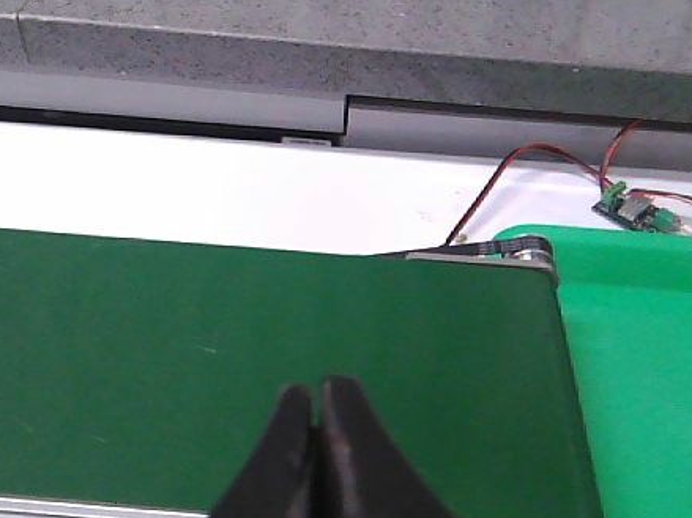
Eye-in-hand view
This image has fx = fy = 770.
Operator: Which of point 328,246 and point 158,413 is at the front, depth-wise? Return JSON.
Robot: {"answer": "point 158,413"}
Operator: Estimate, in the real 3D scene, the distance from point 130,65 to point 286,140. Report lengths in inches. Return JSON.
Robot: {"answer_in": 5.0}
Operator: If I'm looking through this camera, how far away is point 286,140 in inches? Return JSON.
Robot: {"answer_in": 23.3}
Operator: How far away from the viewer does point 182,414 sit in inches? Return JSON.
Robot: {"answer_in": 13.1}
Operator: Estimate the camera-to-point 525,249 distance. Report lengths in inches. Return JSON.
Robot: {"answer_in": 16.6}
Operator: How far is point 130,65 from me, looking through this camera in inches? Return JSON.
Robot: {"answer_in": 21.0}
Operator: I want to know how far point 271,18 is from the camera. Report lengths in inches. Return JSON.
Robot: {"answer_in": 21.1}
